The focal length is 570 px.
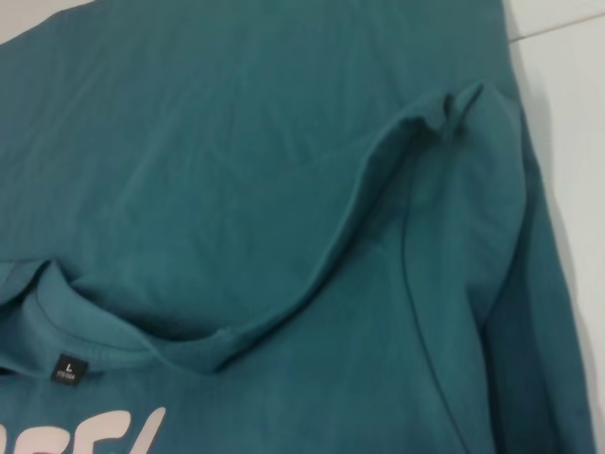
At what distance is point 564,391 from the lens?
20.7 cm

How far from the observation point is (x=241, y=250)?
0.303 metres

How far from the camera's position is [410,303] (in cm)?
24.6

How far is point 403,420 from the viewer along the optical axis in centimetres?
22.2

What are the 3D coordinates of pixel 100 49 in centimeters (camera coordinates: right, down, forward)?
(-16.6, -14.3, 46.3)

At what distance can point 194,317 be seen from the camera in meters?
0.292

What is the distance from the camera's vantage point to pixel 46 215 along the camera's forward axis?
1.280 ft

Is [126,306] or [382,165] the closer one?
[382,165]

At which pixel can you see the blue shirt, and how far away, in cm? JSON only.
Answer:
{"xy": [237, 142], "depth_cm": 34.5}

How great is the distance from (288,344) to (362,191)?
7.8cm

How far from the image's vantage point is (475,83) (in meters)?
0.282

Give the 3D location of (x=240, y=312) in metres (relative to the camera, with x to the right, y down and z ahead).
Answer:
(-0.034, 0.041, 0.283)

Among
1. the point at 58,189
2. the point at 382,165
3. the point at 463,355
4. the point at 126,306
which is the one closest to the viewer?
the point at 463,355

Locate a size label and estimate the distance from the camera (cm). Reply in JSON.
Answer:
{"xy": [69, 367], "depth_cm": 30.7}

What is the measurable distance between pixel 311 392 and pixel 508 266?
0.319ft

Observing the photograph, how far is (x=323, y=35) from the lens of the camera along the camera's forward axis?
0.358 metres

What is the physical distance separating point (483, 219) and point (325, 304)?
7.9 cm

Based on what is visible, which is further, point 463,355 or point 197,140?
point 197,140

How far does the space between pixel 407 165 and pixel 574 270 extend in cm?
8.8
